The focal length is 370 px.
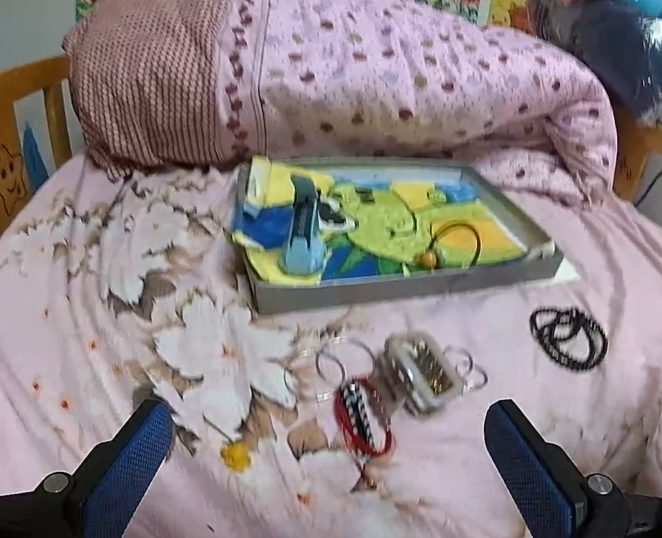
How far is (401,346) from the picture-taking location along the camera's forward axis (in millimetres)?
265

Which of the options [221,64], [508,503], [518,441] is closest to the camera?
[518,441]

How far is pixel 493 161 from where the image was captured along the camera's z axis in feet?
1.925

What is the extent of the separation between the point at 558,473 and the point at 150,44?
1.934 feet

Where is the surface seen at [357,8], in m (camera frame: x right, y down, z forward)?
(0.044, -0.417, 0.488)

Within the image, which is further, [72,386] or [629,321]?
[629,321]

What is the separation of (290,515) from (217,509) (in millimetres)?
41

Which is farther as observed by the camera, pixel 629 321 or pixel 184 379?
pixel 629 321

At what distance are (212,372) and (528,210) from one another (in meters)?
0.518

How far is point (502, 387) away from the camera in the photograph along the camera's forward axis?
0.264 m

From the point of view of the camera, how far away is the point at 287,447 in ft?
0.694

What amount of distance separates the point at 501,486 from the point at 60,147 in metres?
0.791

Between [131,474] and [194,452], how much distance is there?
5.45 inches

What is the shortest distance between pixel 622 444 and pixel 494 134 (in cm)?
53.2

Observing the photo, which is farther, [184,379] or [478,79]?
[478,79]

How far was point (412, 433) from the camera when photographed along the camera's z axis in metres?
0.226

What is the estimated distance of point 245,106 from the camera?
44.5 cm

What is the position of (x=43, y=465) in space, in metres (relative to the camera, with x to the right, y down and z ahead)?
(-0.184, 0.121, 0.159)

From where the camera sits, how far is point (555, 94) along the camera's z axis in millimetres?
466

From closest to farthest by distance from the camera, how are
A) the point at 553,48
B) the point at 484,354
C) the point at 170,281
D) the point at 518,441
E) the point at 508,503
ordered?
the point at 518,441, the point at 508,503, the point at 484,354, the point at 170,281, the point at 553,48

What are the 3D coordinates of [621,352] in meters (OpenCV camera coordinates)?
(0.302, 0.080, 0.293)

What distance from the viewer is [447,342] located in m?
0.300

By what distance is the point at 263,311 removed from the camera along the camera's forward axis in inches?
12.14
